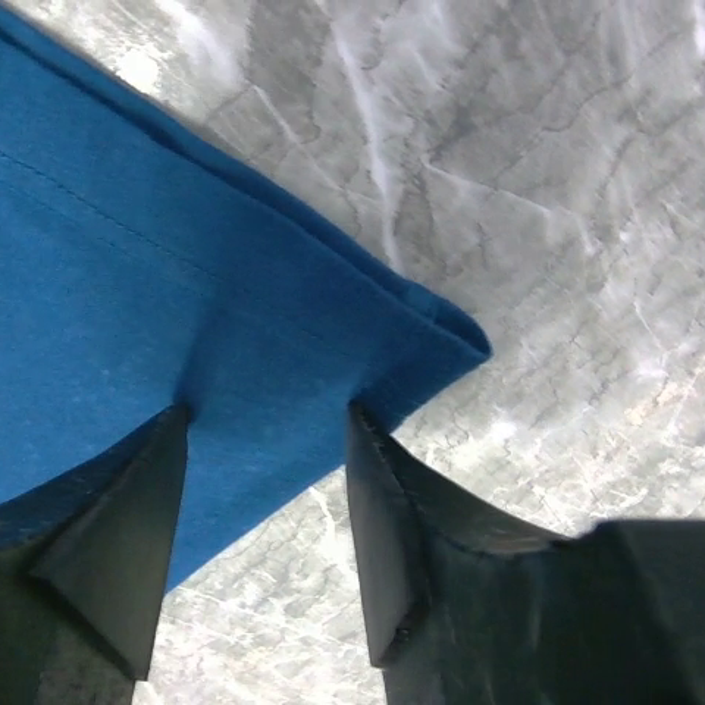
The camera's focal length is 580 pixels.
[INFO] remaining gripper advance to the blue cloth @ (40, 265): 1.4 centimeters
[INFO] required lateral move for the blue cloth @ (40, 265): left
